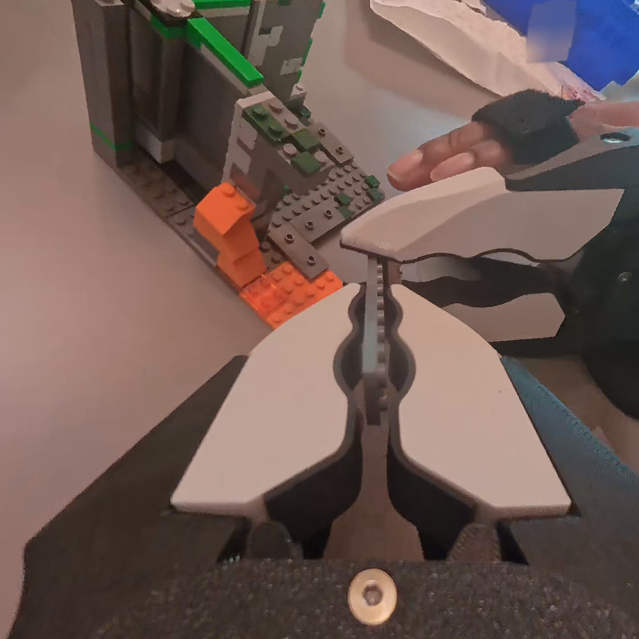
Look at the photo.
Give me the depth of the spot at (281, 464). Measure in cm. Tell me briefly. Answer: Somewhere near 7.1 cm.
Give me the depth of the spot at (247, 303). Measure in cm. Tell me briefly. Answer: Somewhere near 19.8 cm.
Give me the depth of the spot at (502, 504). Measure in cm. Tell me briefly. Answer: Somewhere near 6.0 cm.
Give me the depth of the spot at (245, 508). Measure in cm. Tell me briefly. Answer: Somewhere near 6.5 cm.
Give me the depth of the spot at (482, 0). Measure in cm. Tell me briefly. Answer: Somewhere near 57.1 cm.
Give me the depth of the spot at (291, 105). Measure in cm. Tell me briefly. Answer: Somewhere near 26.1 cm.
Need depth of the spot at (211, 219) from the camera. Measure in cm. Tell me briefly. Answer: Somewhere near 17.6 cm.
